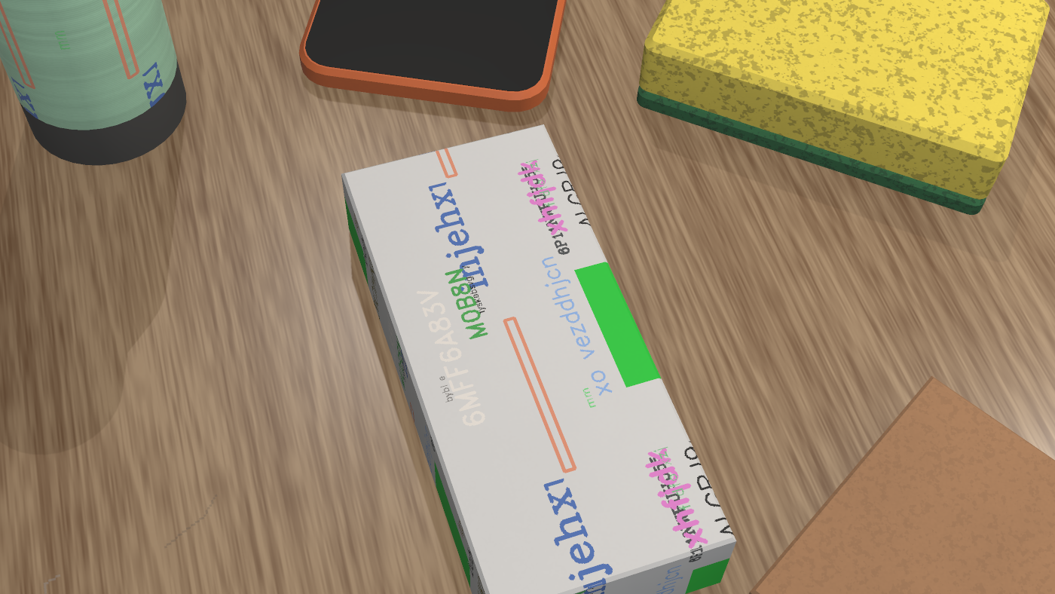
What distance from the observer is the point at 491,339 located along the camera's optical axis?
31.2 cm

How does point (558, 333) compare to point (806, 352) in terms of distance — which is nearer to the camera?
point (558, 333)

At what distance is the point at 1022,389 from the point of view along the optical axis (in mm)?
338

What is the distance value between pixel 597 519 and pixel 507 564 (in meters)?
0.022

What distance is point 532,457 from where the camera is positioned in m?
0.295

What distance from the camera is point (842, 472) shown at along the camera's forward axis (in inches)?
12.73

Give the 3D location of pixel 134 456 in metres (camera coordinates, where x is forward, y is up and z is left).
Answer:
(0.320, -0.038, 0.095)

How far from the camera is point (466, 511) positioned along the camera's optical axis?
28.8cm

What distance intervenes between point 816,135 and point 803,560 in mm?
131

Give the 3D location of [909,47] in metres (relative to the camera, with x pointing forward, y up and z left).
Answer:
(0.368, 0.069, -0.106)

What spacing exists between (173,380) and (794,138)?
18.0cm

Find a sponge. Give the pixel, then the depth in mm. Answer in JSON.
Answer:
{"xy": [855, 84], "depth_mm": 360}

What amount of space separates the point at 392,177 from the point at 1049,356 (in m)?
0.176

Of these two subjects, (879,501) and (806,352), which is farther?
(806,352)

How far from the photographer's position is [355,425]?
32.7 centimetres

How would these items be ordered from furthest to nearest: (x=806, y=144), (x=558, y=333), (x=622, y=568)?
(x=806, y=144)
(x=558, y=333)
(x=622, y=568)

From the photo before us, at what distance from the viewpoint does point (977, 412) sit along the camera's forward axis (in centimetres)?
30.8

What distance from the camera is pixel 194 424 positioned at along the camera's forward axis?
32.6 cm
